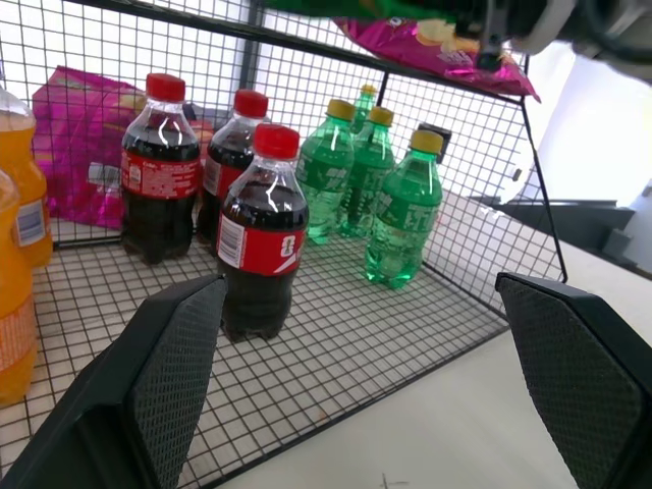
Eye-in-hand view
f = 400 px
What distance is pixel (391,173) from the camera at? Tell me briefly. 382 mm, roughly.
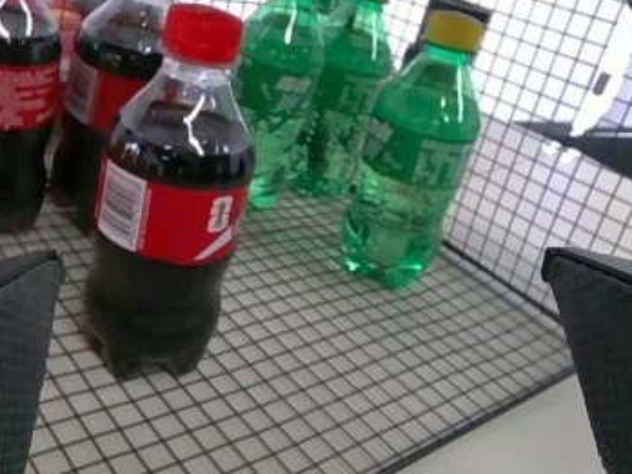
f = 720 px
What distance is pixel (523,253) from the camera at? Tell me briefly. 516 mm, roughly.
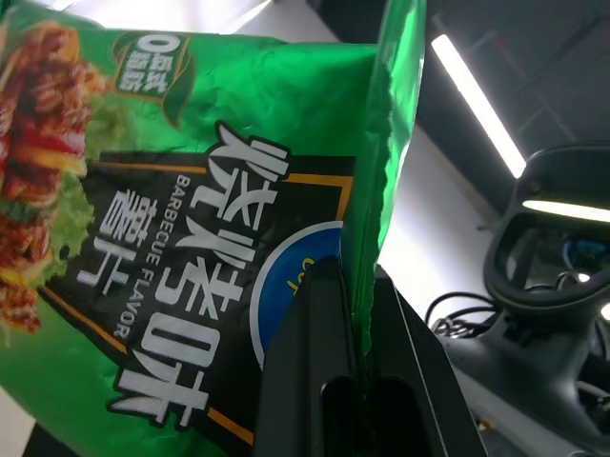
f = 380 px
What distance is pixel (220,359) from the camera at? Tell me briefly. 98 mm, roughly.
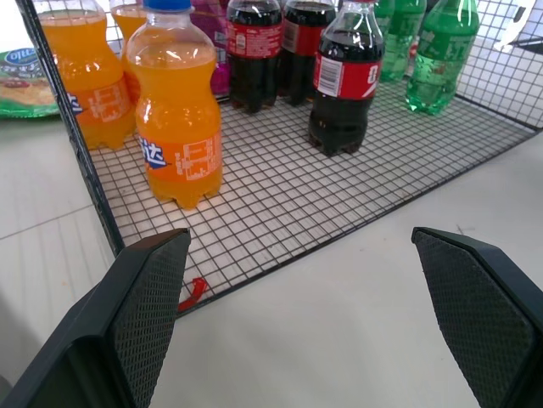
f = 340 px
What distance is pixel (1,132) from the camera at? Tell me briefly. 347 mm, roughly.
